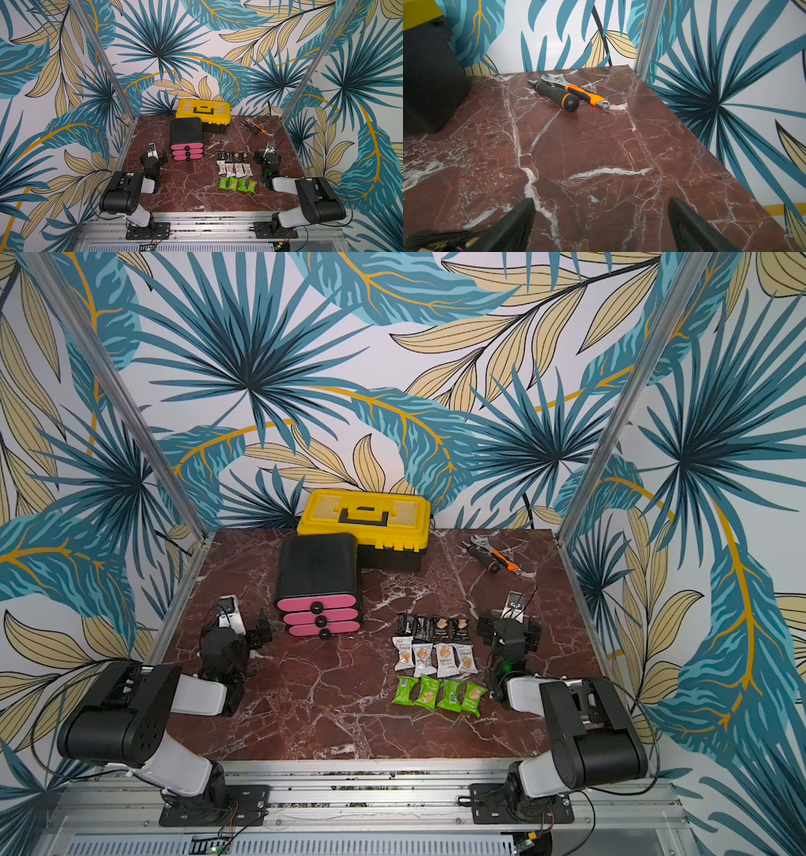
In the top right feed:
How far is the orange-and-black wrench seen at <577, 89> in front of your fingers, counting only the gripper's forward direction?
0.27 m
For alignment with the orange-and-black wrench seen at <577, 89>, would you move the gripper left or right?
left
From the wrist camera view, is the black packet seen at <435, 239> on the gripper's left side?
yes
